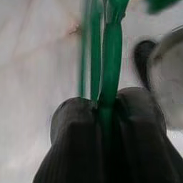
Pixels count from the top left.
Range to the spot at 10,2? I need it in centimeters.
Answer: 60.9 centimeters
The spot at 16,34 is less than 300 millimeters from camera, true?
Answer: no
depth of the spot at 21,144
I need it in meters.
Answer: 0.683 meters
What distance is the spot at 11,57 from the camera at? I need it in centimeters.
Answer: 63.7 centimeters
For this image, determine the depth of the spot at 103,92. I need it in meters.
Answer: 0.087 meters
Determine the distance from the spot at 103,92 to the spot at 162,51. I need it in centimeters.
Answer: 24.0 centimeters
